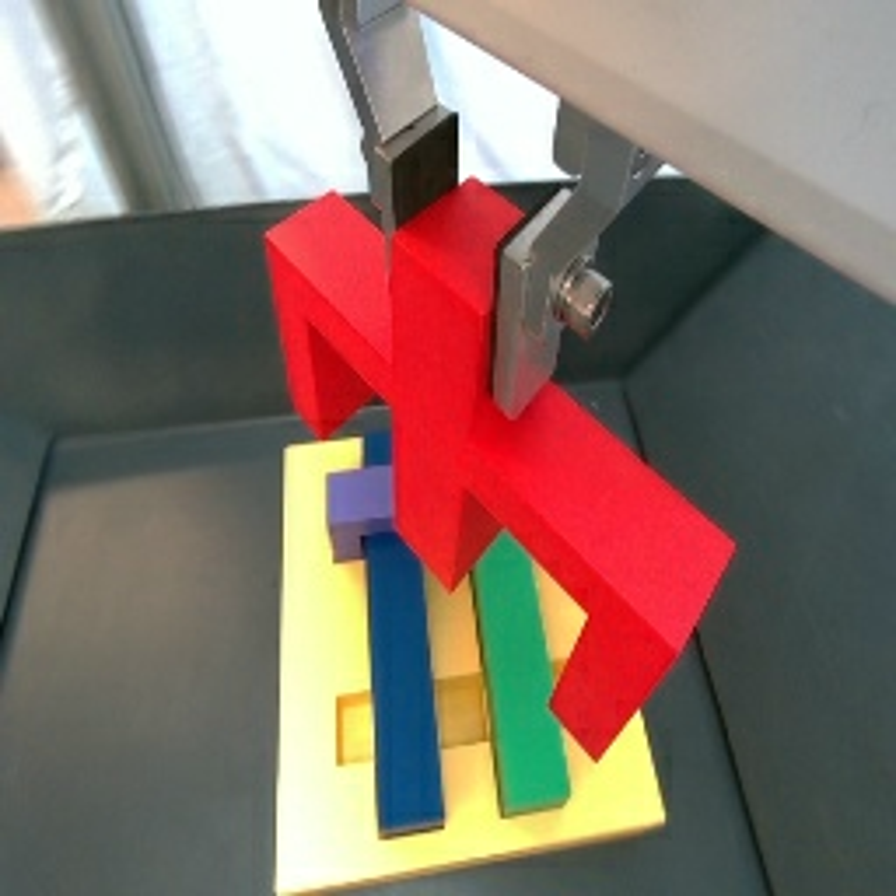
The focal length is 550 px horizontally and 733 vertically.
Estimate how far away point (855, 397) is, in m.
0.37
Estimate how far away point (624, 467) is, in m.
0.15
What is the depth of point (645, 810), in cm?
32.5
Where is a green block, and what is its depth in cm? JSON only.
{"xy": [530, 761], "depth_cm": 31.1}
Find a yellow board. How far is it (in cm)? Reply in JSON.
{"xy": [327, 838], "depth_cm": 31.7}
